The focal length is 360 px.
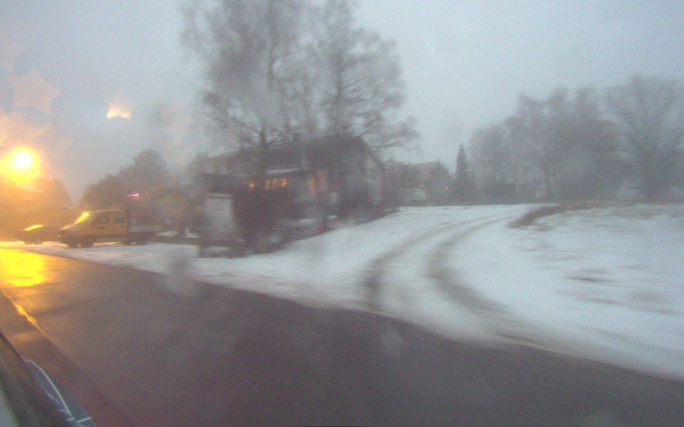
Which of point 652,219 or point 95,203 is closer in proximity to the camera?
point 652,219

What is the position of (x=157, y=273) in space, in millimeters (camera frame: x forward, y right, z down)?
(10233, -5147, 1714)

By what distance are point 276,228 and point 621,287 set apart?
9.86 meters

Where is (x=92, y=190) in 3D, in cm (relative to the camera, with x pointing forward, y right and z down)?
(4313, -2959, -262)

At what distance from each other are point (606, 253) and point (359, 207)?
61.3 ft

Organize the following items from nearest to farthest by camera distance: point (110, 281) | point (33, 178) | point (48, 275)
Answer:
1. point (33, 178)
2. point (110, 281)
3. point (48, 275)

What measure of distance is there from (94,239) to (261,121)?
24640mm

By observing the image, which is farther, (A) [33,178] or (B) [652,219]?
(B) [652,219]

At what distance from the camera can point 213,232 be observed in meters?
12.2

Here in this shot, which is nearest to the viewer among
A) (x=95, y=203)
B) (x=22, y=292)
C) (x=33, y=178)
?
(x=33, y=178)

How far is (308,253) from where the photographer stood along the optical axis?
1262 cm

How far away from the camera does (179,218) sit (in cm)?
2407

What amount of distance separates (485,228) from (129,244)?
23.0 metres

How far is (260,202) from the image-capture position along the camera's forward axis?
1335 cm

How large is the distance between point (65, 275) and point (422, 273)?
10209mm

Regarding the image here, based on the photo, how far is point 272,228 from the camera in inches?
517

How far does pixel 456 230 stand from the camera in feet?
62.5

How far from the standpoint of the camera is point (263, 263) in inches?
422

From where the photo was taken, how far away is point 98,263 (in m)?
13.4

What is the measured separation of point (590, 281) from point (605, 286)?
1.10 feet

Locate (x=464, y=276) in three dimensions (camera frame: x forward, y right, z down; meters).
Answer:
(8.38, 3.00, 1.48)

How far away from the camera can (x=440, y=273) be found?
28.3ft
